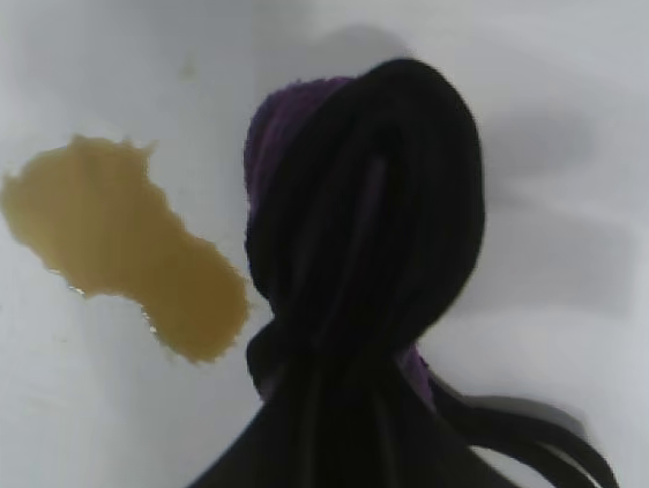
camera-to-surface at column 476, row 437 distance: 0.163 meters.
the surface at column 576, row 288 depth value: 0.152 meters.
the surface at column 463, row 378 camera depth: 0.169 meters.
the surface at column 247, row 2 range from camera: 0.165 meters.
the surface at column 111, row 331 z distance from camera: 0.208 meters.
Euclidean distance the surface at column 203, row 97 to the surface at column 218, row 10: 0.025 meters.
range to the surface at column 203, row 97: 0.175 meters.
